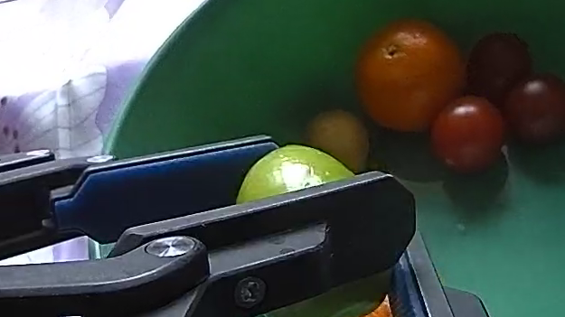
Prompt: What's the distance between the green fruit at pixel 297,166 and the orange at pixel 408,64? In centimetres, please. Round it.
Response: Around 9 centimetres.

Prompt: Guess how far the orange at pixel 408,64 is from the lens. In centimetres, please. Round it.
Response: Maybe 20 centimetres.

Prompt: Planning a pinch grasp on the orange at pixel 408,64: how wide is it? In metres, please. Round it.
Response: 0.04 metres

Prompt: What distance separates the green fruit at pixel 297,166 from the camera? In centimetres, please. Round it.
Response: I'd estimate 12 centimetres.

